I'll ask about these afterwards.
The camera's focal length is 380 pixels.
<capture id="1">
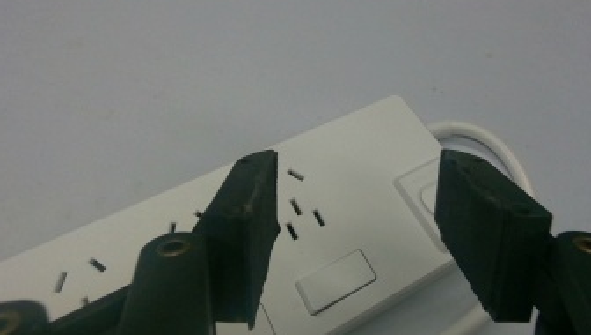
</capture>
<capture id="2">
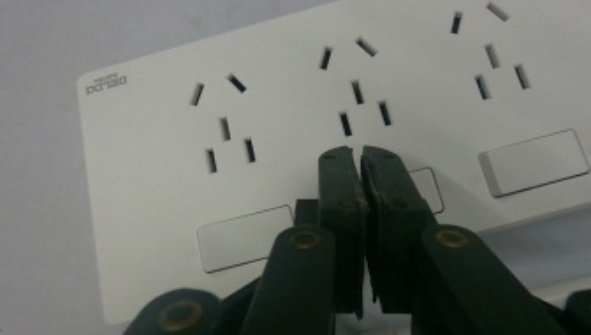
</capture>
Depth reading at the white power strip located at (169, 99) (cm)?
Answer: 13.2 centimetres.
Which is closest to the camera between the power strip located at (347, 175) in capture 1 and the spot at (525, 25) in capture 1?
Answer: The power strip located at (347, 175) in capture 1.
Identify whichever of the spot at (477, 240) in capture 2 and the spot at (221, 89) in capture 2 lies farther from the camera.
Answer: The spot at (221, 89) in capture 2.
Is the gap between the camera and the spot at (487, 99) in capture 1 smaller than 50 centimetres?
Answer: Yes.
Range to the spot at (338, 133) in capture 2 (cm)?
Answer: 12.1 centimetres.
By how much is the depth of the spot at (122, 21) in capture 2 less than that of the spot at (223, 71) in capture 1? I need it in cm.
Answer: 7.7 centimetres.
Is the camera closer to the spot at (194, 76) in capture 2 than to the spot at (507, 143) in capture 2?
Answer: No.
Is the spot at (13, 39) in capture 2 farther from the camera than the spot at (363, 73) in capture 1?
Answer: No.
